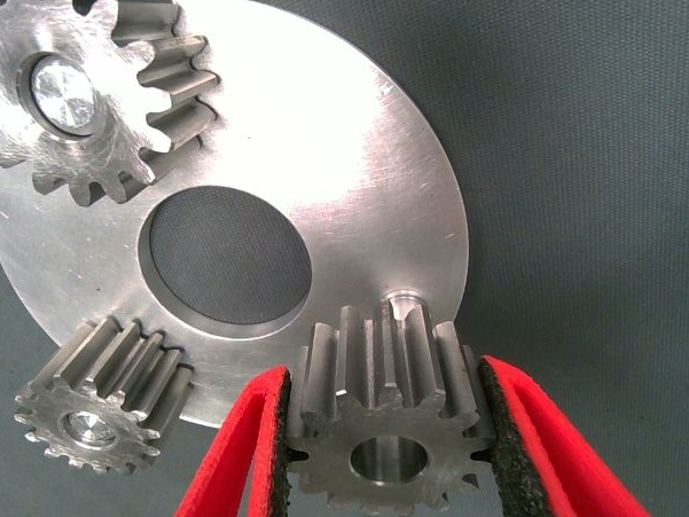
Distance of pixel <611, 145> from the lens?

~10.8 cm

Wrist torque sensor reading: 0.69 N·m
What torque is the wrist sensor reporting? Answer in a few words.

0.69 N·m

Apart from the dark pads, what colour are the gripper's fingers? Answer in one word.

Red

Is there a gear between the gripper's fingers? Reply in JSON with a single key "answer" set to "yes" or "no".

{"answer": "yes"}

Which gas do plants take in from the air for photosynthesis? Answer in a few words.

Carbon dioxide

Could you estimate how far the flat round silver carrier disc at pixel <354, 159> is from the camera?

~10.9 cm

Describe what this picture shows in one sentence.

A gripper holds a metal gear over a round metal plate with a large central hole, with two more gears mounted on the plate, all on a dark grey surface.

